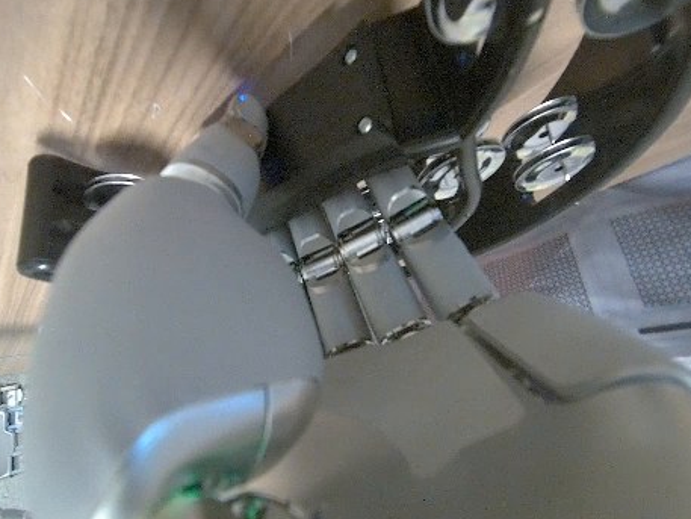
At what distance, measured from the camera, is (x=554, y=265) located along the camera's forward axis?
0.443 meters

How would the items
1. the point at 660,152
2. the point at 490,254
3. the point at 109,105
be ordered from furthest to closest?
the point at 490,254, the point at 660,152, the point at 109,105

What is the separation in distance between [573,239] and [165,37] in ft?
1.542

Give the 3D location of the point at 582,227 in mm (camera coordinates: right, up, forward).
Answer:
(280, 34, 441)

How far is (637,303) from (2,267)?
1.901 feet

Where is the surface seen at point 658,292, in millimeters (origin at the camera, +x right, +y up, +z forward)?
(314, -32, 381)

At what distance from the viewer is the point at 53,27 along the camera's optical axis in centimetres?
9.9

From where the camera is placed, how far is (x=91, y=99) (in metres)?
0.125

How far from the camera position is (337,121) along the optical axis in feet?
0.366

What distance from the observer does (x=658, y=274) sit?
386mm

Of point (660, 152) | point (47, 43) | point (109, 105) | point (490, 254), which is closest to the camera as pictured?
point (47, 43)

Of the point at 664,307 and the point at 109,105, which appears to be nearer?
the point at 109,105

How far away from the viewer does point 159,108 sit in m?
0.139

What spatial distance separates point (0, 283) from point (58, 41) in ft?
0.815

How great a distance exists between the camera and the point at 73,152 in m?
0.146

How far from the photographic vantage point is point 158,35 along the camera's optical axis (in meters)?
0.112

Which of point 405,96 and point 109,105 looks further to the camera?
point 109,105

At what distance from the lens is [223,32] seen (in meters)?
0.119

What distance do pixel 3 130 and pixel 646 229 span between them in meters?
0.541

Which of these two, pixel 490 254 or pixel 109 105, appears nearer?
pixel 109 105

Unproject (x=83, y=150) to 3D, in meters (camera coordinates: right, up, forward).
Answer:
(-0.124, 0.048, 0.147)

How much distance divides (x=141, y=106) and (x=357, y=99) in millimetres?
95
